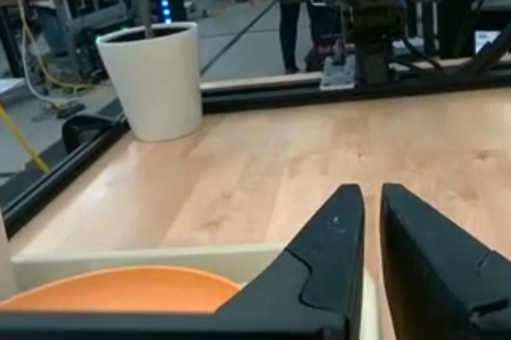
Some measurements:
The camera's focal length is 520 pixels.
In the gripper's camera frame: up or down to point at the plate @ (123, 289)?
Down
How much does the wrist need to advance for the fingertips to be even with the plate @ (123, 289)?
21.3 cm
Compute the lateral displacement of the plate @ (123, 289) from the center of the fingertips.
15.5 cm left
